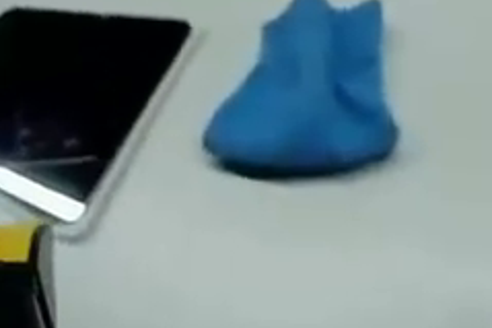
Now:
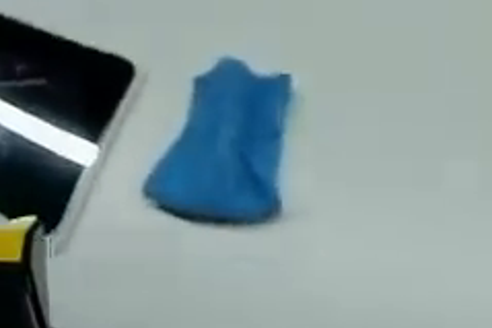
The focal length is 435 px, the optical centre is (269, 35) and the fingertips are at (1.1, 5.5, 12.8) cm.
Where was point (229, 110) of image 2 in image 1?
[311, 41]
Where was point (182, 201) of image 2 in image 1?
[255, 149]
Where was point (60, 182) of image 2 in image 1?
[94, 155]
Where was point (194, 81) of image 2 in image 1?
[262, 28]
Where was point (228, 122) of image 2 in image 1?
[312, 52]
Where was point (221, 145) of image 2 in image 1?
[305, 77]
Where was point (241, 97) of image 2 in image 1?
[325, 28]
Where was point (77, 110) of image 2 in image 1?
[119, 81]
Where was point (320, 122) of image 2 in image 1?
[417, 51]
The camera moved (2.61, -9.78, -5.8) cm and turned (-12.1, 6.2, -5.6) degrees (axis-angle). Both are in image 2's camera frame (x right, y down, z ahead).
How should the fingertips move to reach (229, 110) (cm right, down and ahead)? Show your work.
Match in image 1: (311, 41)
Lens distortion: small
Corrected for the turn = (311, 41) rotated by (12.1, -6.2, 5.6) degrees = (268, -50)
Shift in y = -50 − 110 = -160 px
Pixels from centre = -50 − 35 = -85 px
Depth = (focal length × move down − pixels from centre × move ahead) ÷ shift = (435 × (-9.78) − (-85) × (-5.8)) ÷ (-160) = (-4254.3 − 493) ÷ (-160) = -4747.3 ÷ (-160) = 29.7 cm
Right of the camera = (x − centre x) × depth ÷ focal length = (229 − 269) × 29.7 ÷ 435 = -2.7 cm
Down from the camera = (y − centre y) × depth ÷ focal length = (110 − 35) × 29.7 ÷ 435 = 5.1 cm
Offset = (right, down, depth) − fingertips = (-2.7, 5.1, 29.7) − (1.1, 5.5, 12.8) = (-3.8, -0.4, 16.9) cm
Between the fingers? no
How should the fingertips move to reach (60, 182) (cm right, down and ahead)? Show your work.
Match in image 1: (94, 155)
Lens distortion: too large to triangulate
Depth ≈ 27.7 cm
Right of the camera ≈ -15.2 cm
Down from the camera ≈ 10.7 cm
Offset = (right, down, depth) − fingertips = (-15.2, 10.7, 27.7) − (1.1, 5.5, 12.8) = (-16.3, 5.2, 14.9) cm
Between the fingers? no
